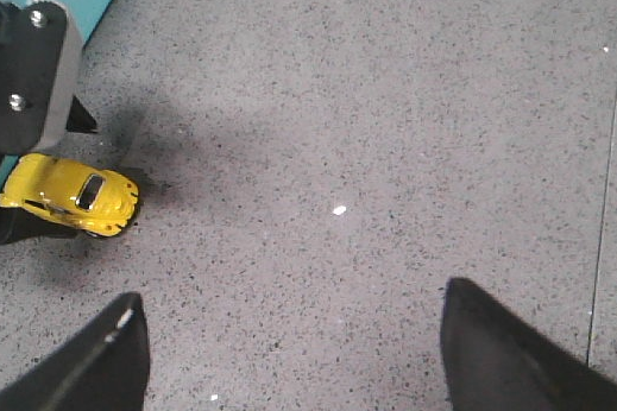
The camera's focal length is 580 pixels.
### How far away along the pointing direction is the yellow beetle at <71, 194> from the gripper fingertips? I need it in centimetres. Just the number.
26.5

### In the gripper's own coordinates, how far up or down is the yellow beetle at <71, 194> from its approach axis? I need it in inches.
down by 3.3

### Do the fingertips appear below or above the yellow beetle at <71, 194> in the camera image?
below

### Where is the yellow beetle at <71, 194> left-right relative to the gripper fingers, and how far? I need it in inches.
left by 5.9

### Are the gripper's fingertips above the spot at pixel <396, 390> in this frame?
yes

